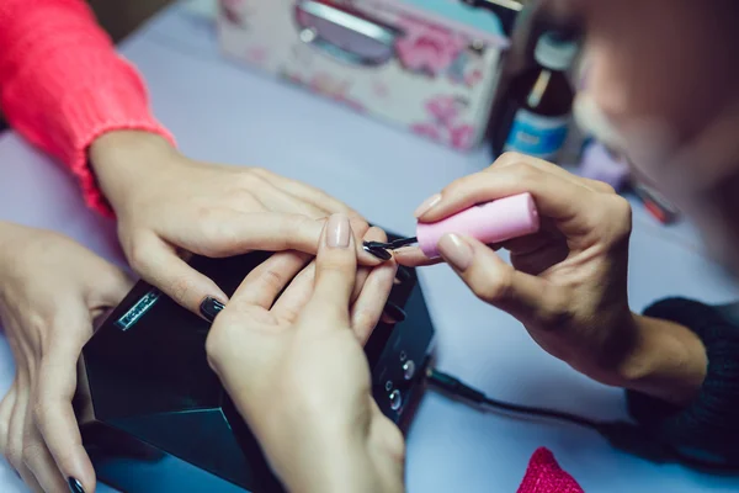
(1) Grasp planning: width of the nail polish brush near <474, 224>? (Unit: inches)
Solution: Somewhere near 0.5 in.
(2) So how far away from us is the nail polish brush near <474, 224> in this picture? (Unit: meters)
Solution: Roughly 0.378 m from the viewpoint.
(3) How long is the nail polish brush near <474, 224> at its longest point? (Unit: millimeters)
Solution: 67 mm or so.
